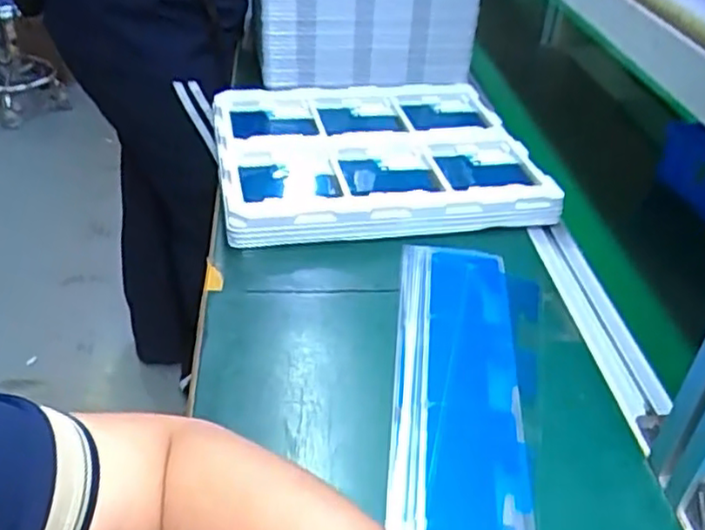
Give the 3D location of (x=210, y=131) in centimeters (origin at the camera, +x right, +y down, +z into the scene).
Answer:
(-21.7, -20.4, 104.0)

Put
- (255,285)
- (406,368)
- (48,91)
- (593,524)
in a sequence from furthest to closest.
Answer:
(48,91), (255,285), (406,368), (593,524)

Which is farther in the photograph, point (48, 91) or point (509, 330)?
point (48, 91)

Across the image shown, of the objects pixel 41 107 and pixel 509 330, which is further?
pixel 41 107

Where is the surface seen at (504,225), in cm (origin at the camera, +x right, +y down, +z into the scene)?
(14.1, -3.7, 63.3)

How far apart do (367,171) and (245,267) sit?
165 mm

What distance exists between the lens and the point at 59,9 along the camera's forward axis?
95.0 centimetres

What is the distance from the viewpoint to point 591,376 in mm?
495

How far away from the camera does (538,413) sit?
18.04 inches

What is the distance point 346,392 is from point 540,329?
165 millimetres

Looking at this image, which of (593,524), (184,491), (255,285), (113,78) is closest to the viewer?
(184,491)

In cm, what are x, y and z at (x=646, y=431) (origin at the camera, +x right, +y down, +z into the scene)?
(19.7, 11.1, 45.7)

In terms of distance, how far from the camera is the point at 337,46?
0.858 meters

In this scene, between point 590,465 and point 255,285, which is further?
point 255,285

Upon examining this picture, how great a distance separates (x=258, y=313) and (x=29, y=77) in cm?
248.3

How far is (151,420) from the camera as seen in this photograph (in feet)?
1.161

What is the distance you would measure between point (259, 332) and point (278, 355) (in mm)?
34

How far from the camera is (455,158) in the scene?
2.293 feet

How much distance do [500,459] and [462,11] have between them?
0.575 m

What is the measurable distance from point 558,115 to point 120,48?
0.607 meters

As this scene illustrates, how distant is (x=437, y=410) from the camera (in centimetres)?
45.8

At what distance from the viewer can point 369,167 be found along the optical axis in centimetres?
68.7

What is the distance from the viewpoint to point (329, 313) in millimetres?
543
